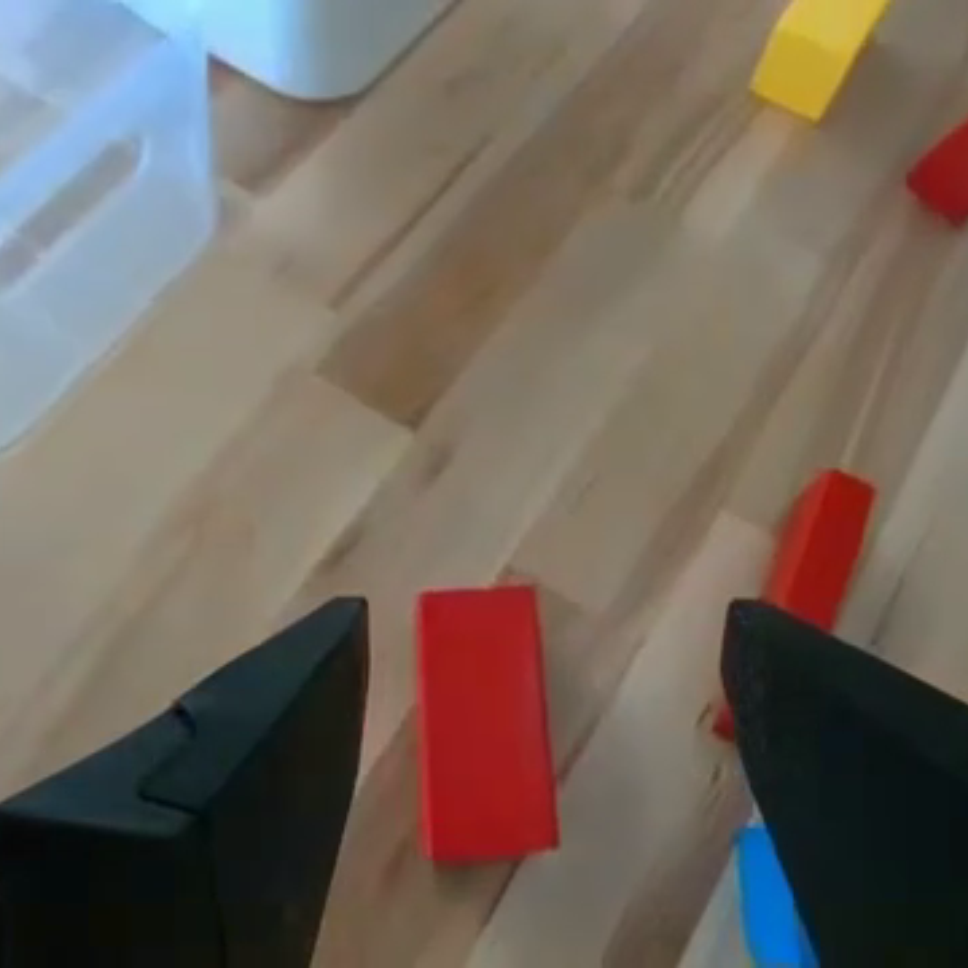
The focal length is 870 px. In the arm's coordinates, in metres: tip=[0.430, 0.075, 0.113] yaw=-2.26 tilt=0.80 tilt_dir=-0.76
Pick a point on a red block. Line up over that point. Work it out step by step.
Red block: at (490, 816)
Going straight down, the gripper lands at: (501, 762)
Gap right in the image ≈ -0.002 m
Gap up in the image ≈ -0.012 m
Image right, in the arm's axes = (cos(yaw), sin(yaw)) = (cos(-2.26), sin(-2.26)) = (-0.636, -0.772)
Image up, in the arm's axes = (-sin(yaw), cos(yaw)) = (0.772, -0.636)
Move = gap right × image right + gap up × image up = -0.002 × (-0.636, -0.772) + (-0.012) × (0.772, -0.636) = (-0.008, 0.009) m
New position = tip + move = (0.430, 0.075) + (-0.008, 0.009) = (0.422, 0.084) m
Length of the move = √((-0.008)² + 0.009²) = 0.012 m
Lined up before moving (within 0.02 m)? 0.012 < 0.02, so yes
